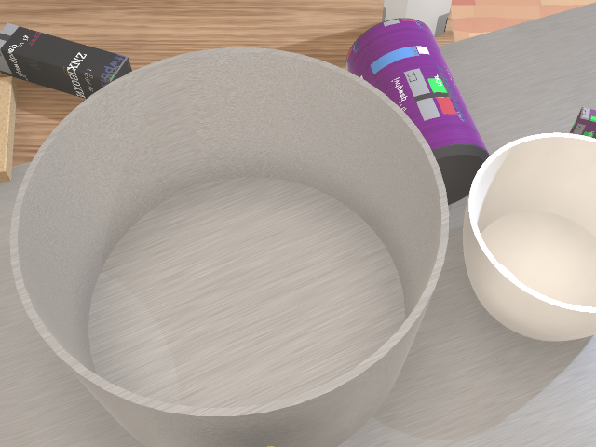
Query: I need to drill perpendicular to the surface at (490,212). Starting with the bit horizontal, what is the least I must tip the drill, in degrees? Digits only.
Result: 17
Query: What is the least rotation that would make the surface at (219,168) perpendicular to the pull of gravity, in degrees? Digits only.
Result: 88
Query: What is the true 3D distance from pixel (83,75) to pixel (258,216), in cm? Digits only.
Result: 16.9
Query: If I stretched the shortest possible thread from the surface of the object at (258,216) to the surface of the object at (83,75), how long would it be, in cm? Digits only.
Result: 9.1
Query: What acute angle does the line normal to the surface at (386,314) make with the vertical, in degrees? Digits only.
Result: 0
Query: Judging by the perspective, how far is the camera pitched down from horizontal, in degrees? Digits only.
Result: 58
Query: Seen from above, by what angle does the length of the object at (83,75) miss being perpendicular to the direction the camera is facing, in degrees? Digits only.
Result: 21
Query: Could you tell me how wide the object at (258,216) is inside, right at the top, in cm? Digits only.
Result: 20.3
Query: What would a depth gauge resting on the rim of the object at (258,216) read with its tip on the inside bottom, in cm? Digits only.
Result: 11.5
